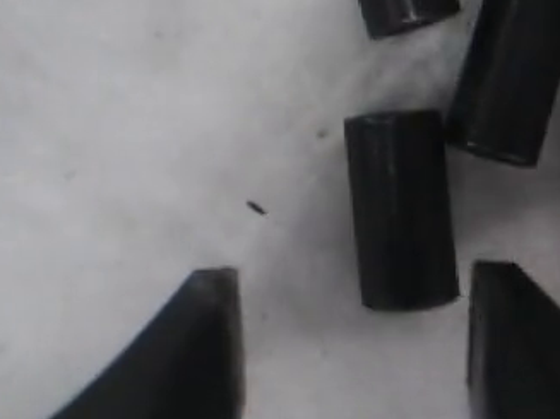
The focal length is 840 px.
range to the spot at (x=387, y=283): 0.16 m.
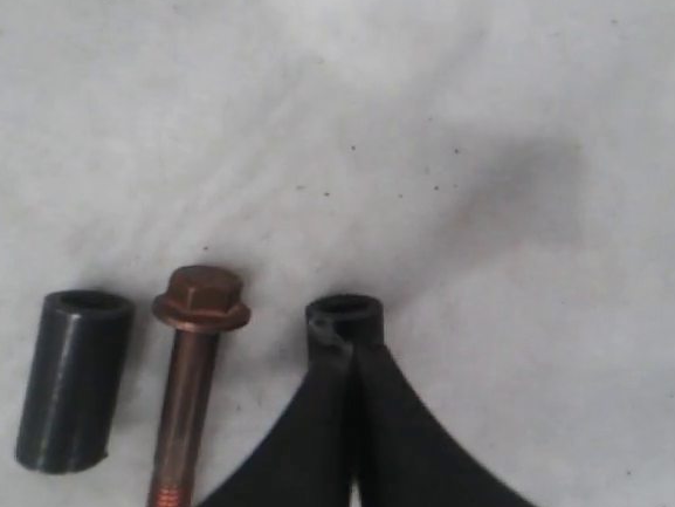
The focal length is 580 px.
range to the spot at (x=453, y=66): 0.15 m.
